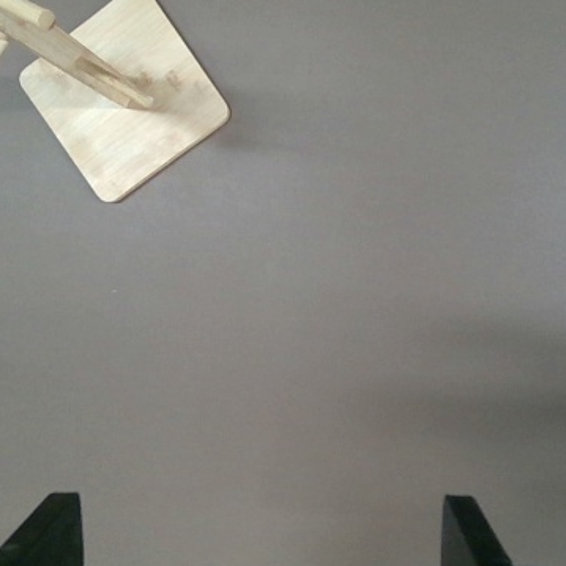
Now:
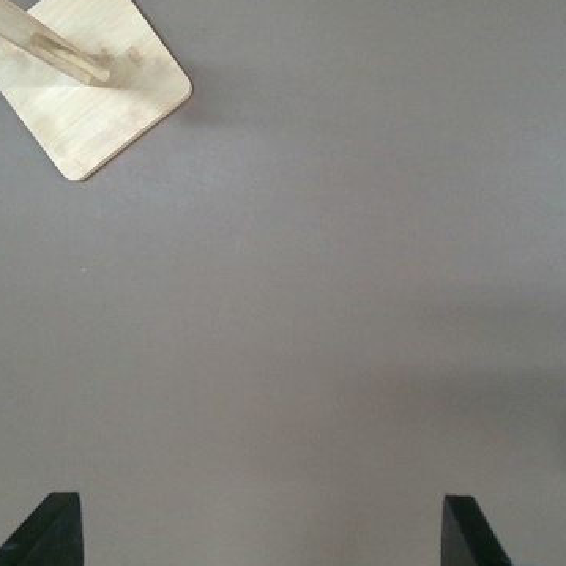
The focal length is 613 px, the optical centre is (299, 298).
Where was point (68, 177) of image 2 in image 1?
[103, 198]
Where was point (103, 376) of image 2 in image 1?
[129, 398]
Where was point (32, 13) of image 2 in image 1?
[75, 36]
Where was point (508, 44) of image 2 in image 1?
[549, 76]
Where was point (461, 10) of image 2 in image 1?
[502, 41]
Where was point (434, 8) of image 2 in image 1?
[475, 39]
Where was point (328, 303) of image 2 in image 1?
[360, 332]
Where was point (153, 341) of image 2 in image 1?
[181, 365]
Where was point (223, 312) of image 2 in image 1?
[252, 338]
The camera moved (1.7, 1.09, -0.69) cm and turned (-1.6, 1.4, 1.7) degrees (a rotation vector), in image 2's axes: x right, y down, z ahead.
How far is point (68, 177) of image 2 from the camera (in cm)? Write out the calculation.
Same point in image 1: (103, 198)
Lens distortion: small
Without the rotation = (103, 198) rotated by (1.6, -1.4, -1.7) degrees = (82, 186)
Shift in x = 82 - 68 = 14 px
Pixels from centre = 82 - 299 = -217 px
Depth = (focal length × move right - pixels from centre × move ahead) / shift = (613 × 1.7 - (-217) × (-0.69)) / 14 = (1042.1 - 149.73) / 14 = 892.37 / 14 = 63.7 cm
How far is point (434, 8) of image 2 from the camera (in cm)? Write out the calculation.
Same point in image 1: (475, 39)
Lens distortion: small
Without the rotation = (475, 39) rotated by (1.6, -1.4, -1.7) degrees = (453, 15)
Shift in x = 453 - 434 = 19 px
Pixels from centre = 453 - 299 = 154 px
Depth = (focal length × move right - pixels from centre × move ahead) / shift = (613 × 1.7 - 154 × (-0.69)) / 19 = (1042.1 - (-106.26)) / 19 = 1148.36 / 19 = 60.4 cm
